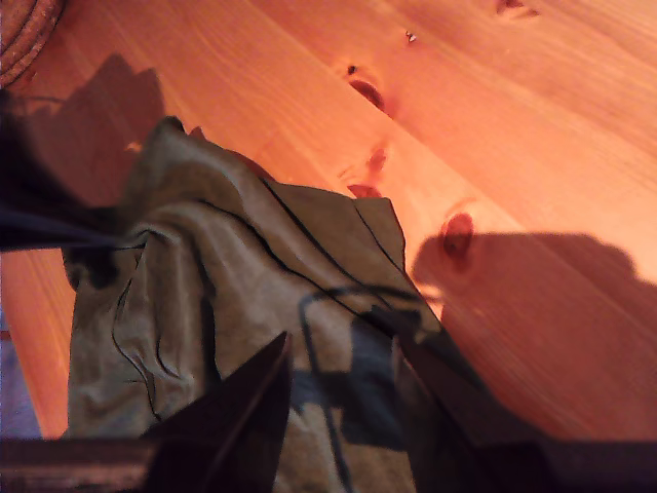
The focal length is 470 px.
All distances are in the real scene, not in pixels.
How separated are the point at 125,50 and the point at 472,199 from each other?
341mm

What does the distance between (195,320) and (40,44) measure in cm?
39.2

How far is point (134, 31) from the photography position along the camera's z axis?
0.416 m

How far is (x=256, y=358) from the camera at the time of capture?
0.111 m

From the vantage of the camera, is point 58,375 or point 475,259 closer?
point 475,259

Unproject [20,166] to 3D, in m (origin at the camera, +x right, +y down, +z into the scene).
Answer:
(-0.176, -0.045, 0.263)

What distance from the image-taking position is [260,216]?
0.869ft

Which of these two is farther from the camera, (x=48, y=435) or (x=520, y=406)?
(x=48, y=435)

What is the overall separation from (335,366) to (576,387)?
10.9 centimetres

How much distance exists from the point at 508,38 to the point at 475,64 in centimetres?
2.1

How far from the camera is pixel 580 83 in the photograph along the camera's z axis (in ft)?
0.770

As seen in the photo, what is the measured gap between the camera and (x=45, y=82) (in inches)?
18.17

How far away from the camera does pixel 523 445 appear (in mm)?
60

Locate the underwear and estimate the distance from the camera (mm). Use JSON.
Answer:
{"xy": [206, 298], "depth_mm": 280}

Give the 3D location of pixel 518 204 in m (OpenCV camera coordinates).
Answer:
(0.091, -0.020, 0.231)

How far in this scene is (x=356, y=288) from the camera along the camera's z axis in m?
0.248

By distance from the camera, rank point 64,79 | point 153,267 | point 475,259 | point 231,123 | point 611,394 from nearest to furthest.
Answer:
point 611,394 → point 475,259 → point 153,267 → point 231,123 → point 64,79

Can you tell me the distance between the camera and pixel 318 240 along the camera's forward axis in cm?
27.0
